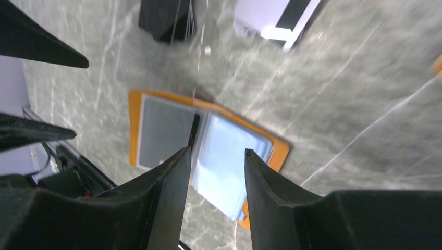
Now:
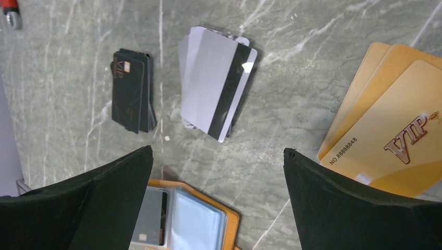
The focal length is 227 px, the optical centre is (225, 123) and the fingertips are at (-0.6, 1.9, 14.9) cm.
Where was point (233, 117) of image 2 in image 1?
[311, 15]
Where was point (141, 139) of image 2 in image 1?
[172, 54]
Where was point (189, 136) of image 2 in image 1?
[239, 46]
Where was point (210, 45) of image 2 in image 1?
out of view
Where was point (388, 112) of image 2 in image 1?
out of view
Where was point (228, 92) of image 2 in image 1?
out of view
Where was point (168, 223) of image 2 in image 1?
[195, 152]
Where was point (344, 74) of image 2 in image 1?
out of view
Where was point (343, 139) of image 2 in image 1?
out of view
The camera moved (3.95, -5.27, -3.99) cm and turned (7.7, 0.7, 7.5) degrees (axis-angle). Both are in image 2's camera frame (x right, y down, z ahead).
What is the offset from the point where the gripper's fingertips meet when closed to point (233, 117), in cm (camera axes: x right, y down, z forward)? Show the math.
Match in image 1: (311, 15)
Lens distortion: small
With the camera's turn undone = (311, 15) rotated by (-7.7, -0.7, -7.5) degrees = (291, 41)
Shift in y = 41 − 117 = -76 px
Pixels from centre = 41 − 123 = -82 px
Depth = (focal length × move down − pixels from centre × move ahead) / shift = (227 × (-5.27) − (-82) × (-3.99)) / (-76) = (-1196.29 − 327.18) / (-76) = -1523.47 / (-76) = 20.0 cm
Right of the camera = (x − centre x) × depth / focal length = (233 − 225) × 20.0 / 227 = 0.7 cm
Down from the camera = (y − centre y) × depth / focal length = (117 − 123) × 20.0 / 227 = -0.5 cm
From the fingertips = (right, down, depth) − fingertips = (0.7, -0.5, 20.0) − (-0.6, 1.9, 14.9) = (1.3, -2.4, 5.1) cm
Between the fingers? no
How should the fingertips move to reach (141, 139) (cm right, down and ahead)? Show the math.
Match in image 1: (172, 54)
Lens distortion: small
With the camera's turn undone = (172, 54) rotated by (-7.7, -0.7, -7.5) degrees = (164, 93)
Shift in y = 93 − 139 = -46 px
Pixels from centre = 93 − 123 = -30 px
Depth = (focal length × move down − pixels from centre × move ahead) / shift = (227 × (-5.27) − (-30) × (-3.99)) / (-46) = (-1196.29 − 119.7) / (-46) = -1315.99 / (-46) = 28.6 cm
Right of the camera = (x − centre x) × depth / focal length = (141 − 225) × 28.6 / 227 = -10.6 cm
Down from the camera = (y − centre y) × depth / focal length = (139 − 123) × 28.6 / 227 = 2.0 cm
From the fingertips = (right, down, depth) − fingertips = (-10.6, 2.0, 28.6) − (-0.6, 1.9, 14.9) = (-10.0, 0.1, 13.7) cm
Between the fingers? no
